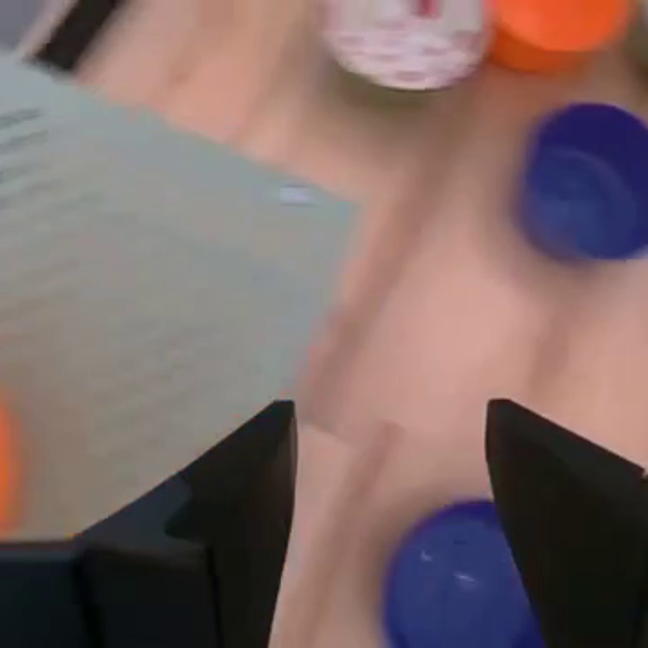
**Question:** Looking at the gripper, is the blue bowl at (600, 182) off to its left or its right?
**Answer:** Right

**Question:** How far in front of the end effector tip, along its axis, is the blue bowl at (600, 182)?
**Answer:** 14.1 in

